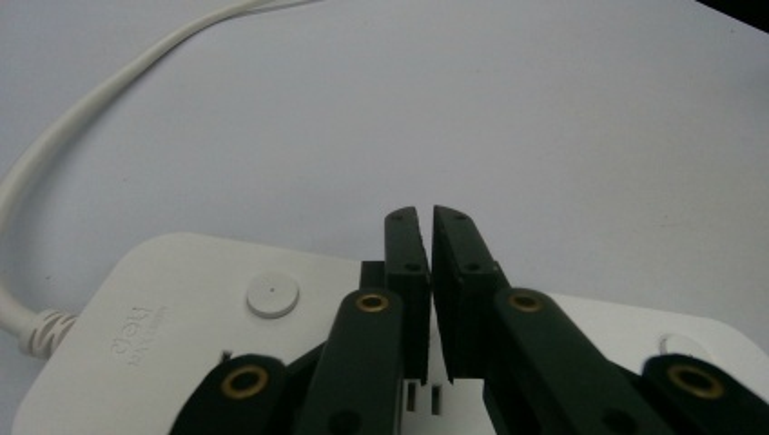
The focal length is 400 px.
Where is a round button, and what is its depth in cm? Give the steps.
Position in the image: (272, 296)
Edges: (247, 295), (298, 295)
Size in the image = 298 - 247 = 51 px
True size ≈ 1.4 cm
Distance = focal length × true size / size in the image = 400 × 1.4 / 51 = 11.0 cm
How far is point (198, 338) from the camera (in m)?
0.102
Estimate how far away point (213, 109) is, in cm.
21.6
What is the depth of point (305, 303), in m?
0.113
